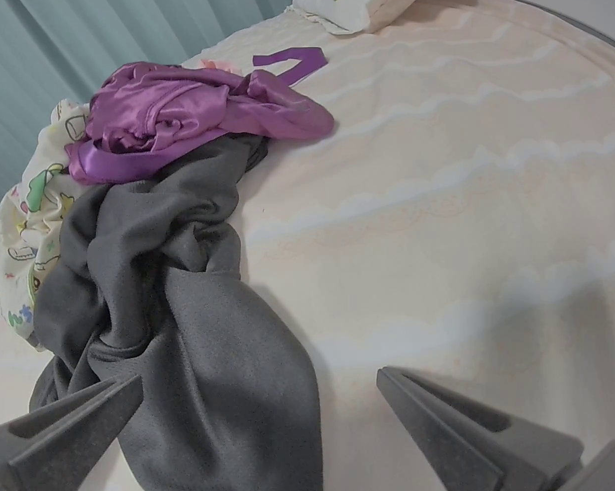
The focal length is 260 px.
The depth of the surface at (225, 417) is 0.089 metres.
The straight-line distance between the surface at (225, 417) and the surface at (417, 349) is 0.081 metres.
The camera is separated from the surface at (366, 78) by 0.236 metres.
